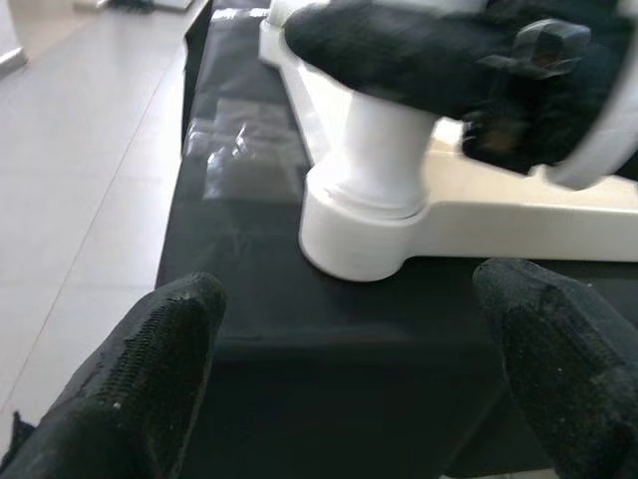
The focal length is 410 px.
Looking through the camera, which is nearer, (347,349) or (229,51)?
(347,349)

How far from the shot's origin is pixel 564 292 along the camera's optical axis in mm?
72

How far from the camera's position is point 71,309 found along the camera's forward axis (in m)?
0.827

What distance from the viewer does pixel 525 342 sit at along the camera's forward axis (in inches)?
2.99

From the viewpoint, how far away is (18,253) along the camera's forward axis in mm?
897

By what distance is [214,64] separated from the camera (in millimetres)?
383

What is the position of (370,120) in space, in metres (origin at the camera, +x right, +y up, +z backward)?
(0.016, 0.042, -0.139)

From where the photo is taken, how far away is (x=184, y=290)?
0.083 m

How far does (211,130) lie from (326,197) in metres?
0.142

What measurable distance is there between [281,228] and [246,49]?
12.51 inches

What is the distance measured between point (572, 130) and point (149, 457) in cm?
10.8

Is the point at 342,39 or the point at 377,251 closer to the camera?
the point at 342,39

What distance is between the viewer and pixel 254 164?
24.7cm

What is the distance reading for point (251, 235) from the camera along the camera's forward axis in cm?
19.2

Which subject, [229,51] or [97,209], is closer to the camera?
[229,51]

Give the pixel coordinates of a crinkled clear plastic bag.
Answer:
[249,160]

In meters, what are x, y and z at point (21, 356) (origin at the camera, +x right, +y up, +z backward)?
(-0.554, -0.207, -0.738)

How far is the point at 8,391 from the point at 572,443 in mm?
876
